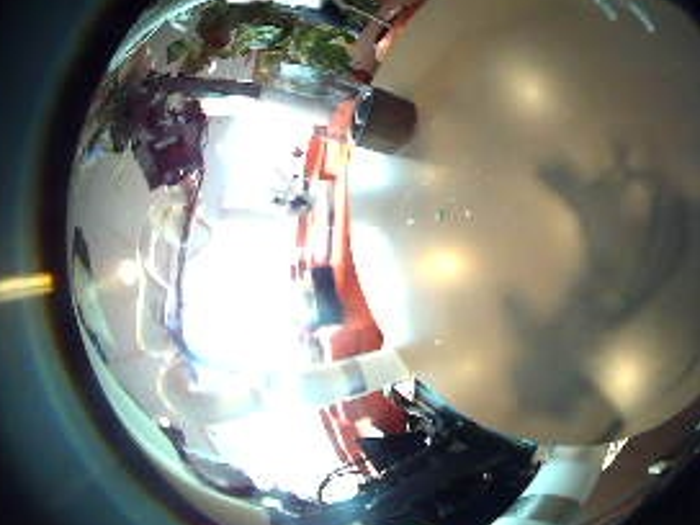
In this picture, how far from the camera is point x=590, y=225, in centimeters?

Point x=590, y=225 sits 7.0 cm from the camera.

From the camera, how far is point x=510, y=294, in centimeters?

In camera coordinates, point x=510, y=294 has a depth of 15.1 cm.

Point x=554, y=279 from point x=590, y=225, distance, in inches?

The real-world distance between point x=554, y=279 and point x=590, y=225 is approximately 2.3 in.

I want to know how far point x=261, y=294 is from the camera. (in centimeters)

Seen from the camera, point x=261, y=294 lies at a depth of 479.6 cm.

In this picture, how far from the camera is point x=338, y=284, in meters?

From the lens, point x=338, y=284 is about 1.196 m away.

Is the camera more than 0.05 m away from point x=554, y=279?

yes

